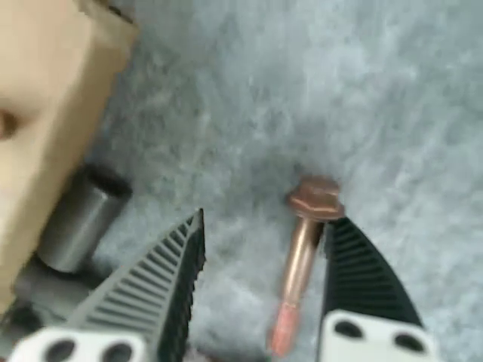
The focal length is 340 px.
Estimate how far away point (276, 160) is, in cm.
12.0
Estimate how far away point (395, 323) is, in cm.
7.5
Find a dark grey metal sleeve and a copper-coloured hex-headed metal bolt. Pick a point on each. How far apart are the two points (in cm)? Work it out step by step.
Dark grey metal sleeve: at (96, 196), depth ≈ 12.5 cm
Copper-coloured hex-headed metal bolt: at (315, 205), depth ≈ 11.3 cm
Gap in the image plane ≈ 7.8 cm
Depth gap = 12.5 - 11.3 = 1.2 cm
Straight-line distance = √(gap in the image plane² + depth gap²) = √(7.8² + 1.2²) = 7.9 cm
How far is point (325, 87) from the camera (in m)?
0.109
